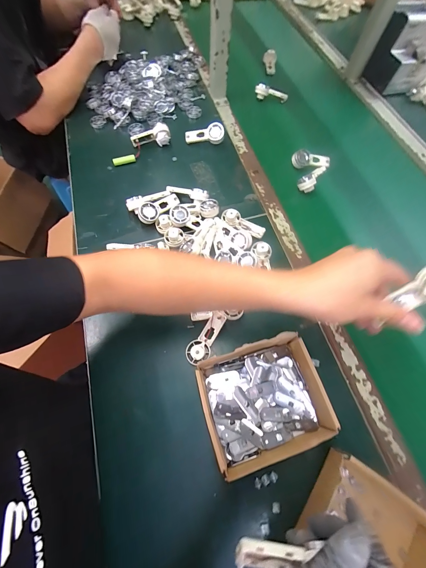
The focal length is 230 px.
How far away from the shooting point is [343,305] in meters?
0.245

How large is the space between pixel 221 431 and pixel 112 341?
223 millimetres

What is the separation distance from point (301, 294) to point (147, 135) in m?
0.538

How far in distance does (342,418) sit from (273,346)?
0.156 meters

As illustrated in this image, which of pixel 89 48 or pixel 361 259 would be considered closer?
pixel 361 259

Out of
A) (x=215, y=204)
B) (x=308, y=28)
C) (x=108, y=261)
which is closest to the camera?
(x=108, y=261)

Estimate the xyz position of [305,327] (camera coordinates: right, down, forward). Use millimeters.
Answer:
(165, 77, 416)

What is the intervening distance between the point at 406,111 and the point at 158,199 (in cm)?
80.8

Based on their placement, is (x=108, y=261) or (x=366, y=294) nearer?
(x=366, y=294)

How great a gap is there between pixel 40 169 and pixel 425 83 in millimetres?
1204

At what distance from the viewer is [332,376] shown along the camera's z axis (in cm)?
39.6

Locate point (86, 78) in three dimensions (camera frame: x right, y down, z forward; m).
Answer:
(-0.323, -0.525, 0.597)

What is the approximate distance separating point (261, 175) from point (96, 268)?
0.449m

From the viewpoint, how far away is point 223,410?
34.9 centimetres

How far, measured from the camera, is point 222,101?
2.157ft

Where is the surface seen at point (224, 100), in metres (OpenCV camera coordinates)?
(0.033, -0.516, 0.657)

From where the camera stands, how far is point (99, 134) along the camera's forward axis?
1.908 feet

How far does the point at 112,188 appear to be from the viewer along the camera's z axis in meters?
0.525

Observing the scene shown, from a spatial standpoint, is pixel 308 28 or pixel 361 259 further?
pixel 308 28

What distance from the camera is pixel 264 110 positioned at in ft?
2.356

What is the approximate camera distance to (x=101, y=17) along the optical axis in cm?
60.2

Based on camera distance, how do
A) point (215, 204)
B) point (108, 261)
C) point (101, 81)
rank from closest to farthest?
point (108, 261) → point (215, 204) → point (101, 81)

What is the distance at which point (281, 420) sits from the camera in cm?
35.0
